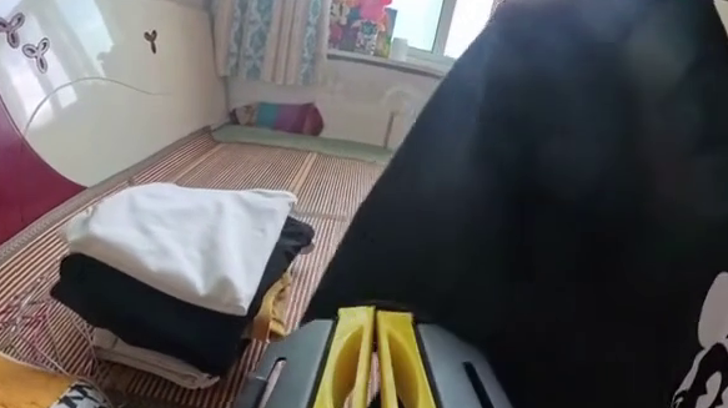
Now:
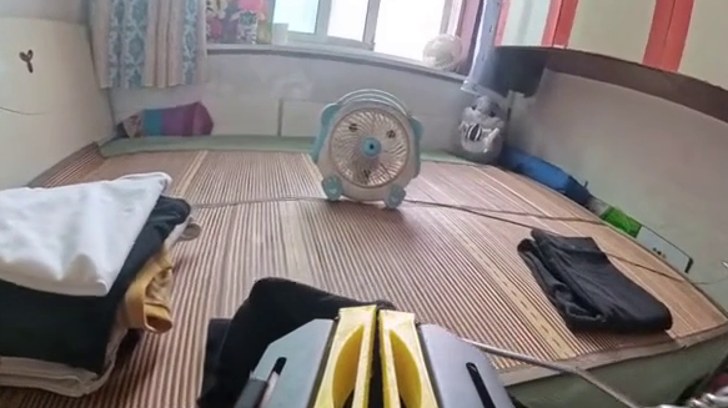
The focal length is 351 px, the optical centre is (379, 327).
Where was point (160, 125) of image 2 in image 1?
[273, 119]
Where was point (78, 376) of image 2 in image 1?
[197, 373]
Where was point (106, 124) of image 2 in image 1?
[221, 110]
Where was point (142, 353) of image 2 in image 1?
[253, 358]
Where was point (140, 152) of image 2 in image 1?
[252, 144]
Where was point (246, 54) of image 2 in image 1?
[364, 63]
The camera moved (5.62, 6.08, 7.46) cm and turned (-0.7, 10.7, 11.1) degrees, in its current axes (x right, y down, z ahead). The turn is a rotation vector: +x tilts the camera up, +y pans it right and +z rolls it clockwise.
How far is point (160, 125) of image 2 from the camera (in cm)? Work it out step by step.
In image 1: (273, 119)
Lens distortion: too large to triangulate
Estimated depth ≈ 160.2 cm
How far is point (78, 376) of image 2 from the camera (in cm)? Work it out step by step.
In image 1: (197, 373)
Lens distortion: too large to triangulate
Estimated depth ≈ 36.4 cm
